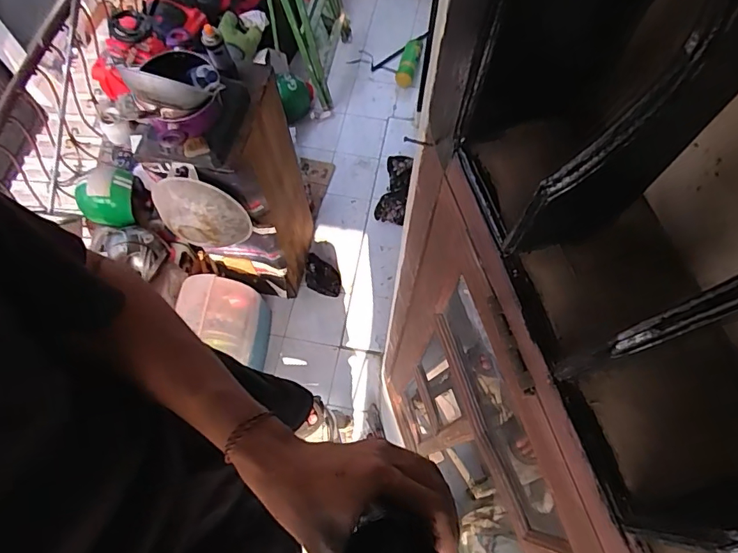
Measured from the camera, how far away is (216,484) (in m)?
0.444

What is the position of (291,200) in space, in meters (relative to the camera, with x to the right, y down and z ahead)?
(-0.384, -0.371, 2.379)

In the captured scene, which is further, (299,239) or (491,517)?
(299,239)

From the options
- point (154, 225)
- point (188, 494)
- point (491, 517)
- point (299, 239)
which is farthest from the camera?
point (299, 239)

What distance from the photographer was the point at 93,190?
6.786 feet

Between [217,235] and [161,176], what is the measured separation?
0.872 feet

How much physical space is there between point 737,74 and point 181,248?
2.489 meters

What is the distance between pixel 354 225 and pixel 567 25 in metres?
2.533

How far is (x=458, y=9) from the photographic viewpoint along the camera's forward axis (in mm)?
352

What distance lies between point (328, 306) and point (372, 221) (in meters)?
0.605

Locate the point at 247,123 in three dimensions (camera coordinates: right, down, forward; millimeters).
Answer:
(-406, -510, 1630)

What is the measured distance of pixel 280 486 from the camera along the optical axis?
1.043 ft

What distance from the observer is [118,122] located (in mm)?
2332

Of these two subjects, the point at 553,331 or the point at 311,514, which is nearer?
the point at 311,514

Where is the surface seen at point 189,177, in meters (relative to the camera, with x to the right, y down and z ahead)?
(-0.584, -0.321, 1.582)

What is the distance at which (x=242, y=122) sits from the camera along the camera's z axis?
5.337 ft

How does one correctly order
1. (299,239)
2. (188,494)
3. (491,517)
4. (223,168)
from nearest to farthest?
(188,494), (223,168), (491,517), (299,239)

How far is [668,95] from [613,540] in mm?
272

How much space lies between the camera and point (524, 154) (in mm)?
390

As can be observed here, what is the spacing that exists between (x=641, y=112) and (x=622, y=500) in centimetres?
23.4

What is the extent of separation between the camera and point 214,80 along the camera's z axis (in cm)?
140.4

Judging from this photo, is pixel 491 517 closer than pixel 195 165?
No

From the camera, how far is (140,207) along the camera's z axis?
2231mm
